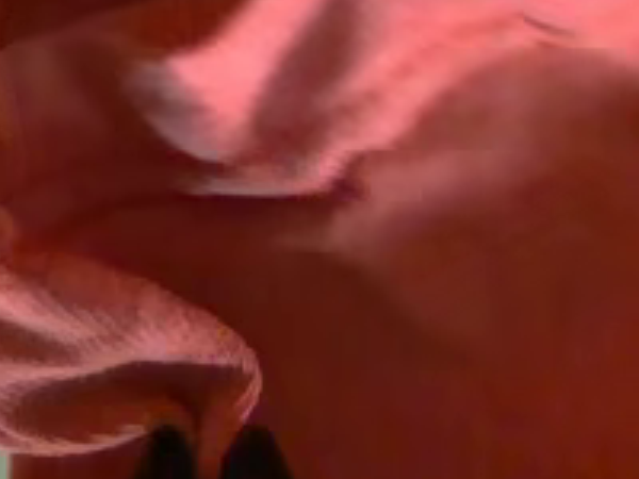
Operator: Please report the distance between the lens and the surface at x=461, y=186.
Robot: Approximately 13.5 centimeters.
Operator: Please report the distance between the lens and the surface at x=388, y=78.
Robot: Approximately 12.0 centimeters.
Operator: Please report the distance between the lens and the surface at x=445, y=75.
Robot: Approximately 12.3 centimeters.
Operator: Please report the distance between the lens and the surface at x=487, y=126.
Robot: Approximately 13.0 centimeters.
